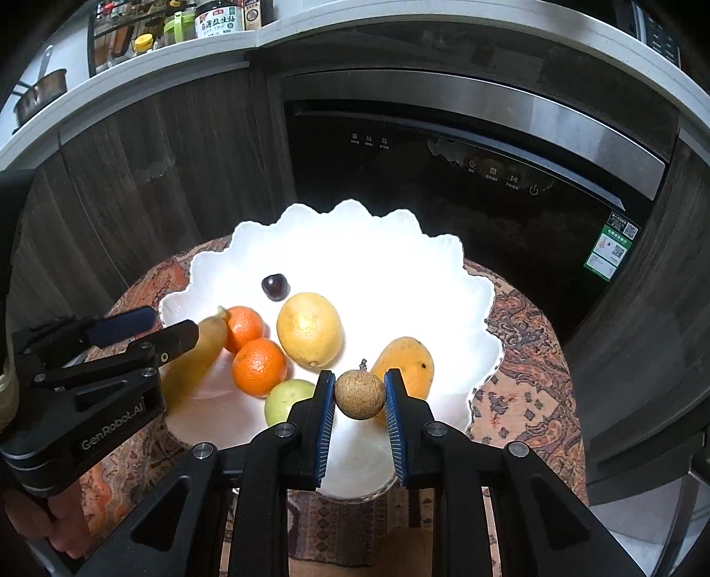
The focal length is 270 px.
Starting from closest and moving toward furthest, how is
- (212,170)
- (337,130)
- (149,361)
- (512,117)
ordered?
(149,361)
(512,117)
(337,130)
(212,170)

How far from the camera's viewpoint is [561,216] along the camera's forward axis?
0.247 meters

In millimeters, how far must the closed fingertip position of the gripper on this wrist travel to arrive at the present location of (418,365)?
71

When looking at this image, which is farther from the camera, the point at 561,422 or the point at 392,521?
the point at 561,422

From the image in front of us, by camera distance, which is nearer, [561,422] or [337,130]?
[561,422]

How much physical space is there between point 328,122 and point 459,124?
0.736 feet

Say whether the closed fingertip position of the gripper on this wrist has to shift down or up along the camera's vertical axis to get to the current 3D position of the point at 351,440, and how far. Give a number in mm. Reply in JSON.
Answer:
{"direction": "down", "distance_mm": 64}

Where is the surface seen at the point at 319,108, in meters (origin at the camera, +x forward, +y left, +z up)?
(0.373, 0.066, 0.333)

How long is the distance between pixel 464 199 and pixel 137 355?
1.243 feet

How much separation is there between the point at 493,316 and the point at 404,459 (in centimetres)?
24.2

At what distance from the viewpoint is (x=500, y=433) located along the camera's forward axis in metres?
0.188

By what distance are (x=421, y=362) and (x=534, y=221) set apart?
244 mm

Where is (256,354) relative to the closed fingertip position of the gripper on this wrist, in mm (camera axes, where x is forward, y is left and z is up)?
(69, 80, -1)

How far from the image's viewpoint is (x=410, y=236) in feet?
0.880

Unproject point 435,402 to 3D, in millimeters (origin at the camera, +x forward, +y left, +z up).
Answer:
(183, -55, -70)

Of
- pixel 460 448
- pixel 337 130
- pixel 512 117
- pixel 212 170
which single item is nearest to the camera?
pixel 460 448

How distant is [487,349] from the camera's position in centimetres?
17.5

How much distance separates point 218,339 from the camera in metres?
0.190

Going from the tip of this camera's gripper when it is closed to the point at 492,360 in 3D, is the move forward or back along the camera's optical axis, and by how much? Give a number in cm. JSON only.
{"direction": "forward", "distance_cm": 3.5}

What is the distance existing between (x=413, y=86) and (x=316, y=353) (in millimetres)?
336

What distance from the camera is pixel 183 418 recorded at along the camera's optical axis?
5.84 inches

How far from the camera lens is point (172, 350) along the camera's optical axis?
12.6 cm

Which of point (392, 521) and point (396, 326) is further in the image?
point (396, 326)

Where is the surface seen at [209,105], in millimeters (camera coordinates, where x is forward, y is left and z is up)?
(332, 263, 352)

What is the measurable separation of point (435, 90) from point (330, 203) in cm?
30.9

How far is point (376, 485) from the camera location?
121 millimetres

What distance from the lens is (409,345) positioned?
0.207m
